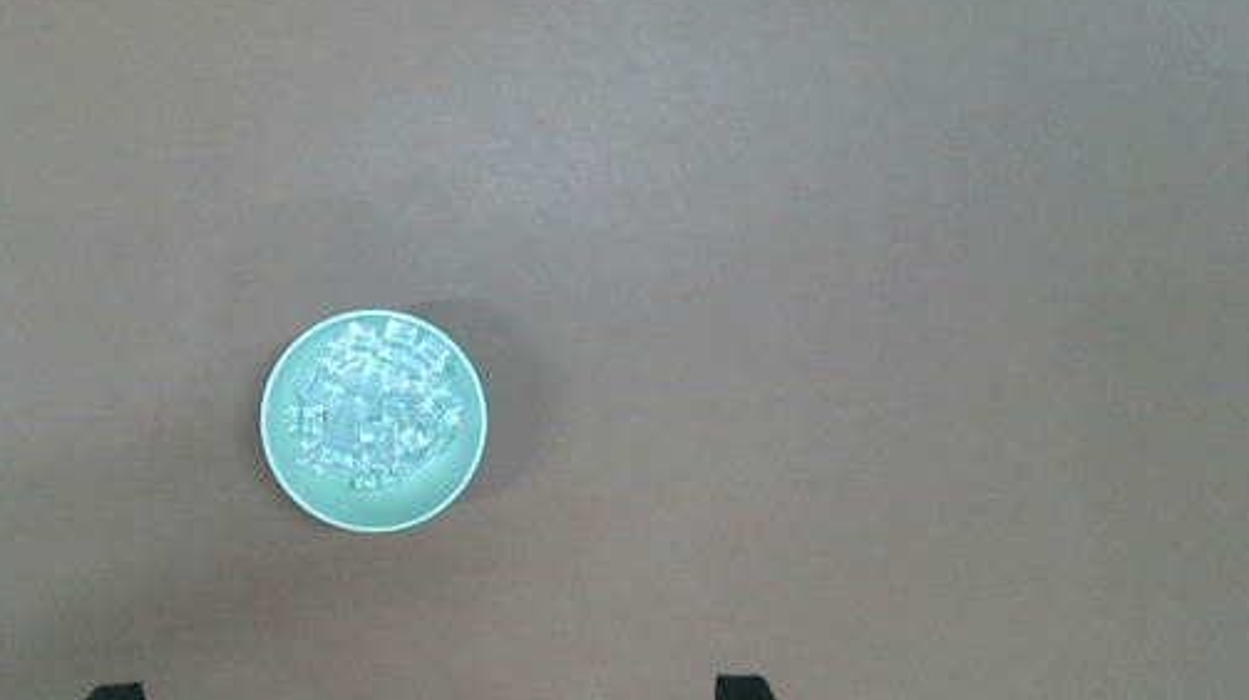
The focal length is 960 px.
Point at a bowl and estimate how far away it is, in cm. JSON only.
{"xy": [284, 470], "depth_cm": 58.8}
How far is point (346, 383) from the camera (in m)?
0.599
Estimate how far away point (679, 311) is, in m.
0.634
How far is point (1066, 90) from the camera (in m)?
0.637
